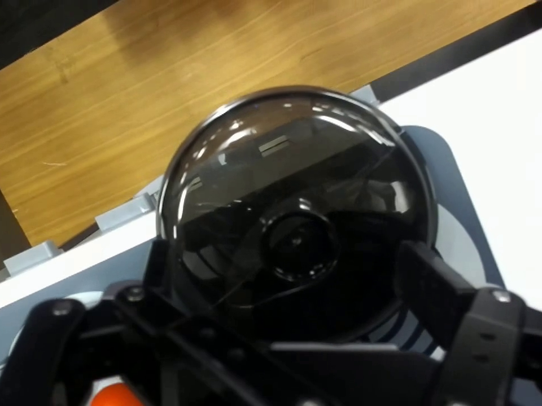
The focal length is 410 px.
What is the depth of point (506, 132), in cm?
17.3
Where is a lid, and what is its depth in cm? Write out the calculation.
Pixel: (296, 199)
Edges: (158, 211), (434, 214)
Size in pixels = √((434 - 158)² + (214 - 211)²) = 276 px
Real size ≈ 11.7 cm
Depth = focal length · real size / size in pixels = 410 · 11.7 / 276 = 17.4 cm
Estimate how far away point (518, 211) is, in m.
0.18
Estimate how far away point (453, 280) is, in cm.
12.6
